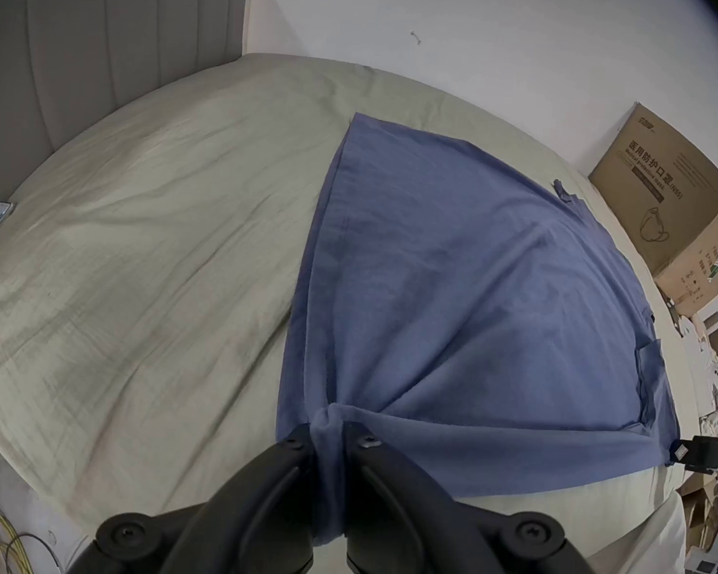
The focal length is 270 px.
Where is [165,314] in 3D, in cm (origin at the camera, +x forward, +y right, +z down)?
(13.5, -11.4, 1.4)

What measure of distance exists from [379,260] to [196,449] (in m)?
0.17

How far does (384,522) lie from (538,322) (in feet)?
0.77

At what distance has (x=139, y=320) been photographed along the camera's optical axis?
0.416 feet

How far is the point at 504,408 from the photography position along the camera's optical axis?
0.570 feet

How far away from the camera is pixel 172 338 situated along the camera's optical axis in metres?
0.13

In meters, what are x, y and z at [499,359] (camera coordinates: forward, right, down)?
(0.193, 0.111, 0.054)

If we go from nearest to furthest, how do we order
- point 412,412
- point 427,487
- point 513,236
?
1. point 427,487
2. point 412,412
3. point 513,236

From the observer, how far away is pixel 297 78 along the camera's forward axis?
486 millimetres

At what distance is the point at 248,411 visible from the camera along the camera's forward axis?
0.390 feet

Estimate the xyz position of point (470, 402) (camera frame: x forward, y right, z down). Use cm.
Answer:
(16.7, 7.8, 7.7)

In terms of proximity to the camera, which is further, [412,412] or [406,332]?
[406,332]

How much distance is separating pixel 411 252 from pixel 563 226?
0.32 metres

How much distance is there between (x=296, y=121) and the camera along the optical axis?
326 mm

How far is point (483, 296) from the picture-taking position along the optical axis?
0.21 m

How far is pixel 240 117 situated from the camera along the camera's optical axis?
12.16 inches

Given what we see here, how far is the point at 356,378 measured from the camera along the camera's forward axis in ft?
0.49

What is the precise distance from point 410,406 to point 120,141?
444 mm

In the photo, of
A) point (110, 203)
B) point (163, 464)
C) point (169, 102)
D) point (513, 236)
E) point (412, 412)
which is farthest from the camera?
point (169, 102)

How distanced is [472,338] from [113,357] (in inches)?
9.41

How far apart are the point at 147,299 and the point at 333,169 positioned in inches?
8.21

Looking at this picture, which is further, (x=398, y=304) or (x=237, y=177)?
(x=237, y=177)

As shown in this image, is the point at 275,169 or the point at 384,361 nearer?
the point at 384,361
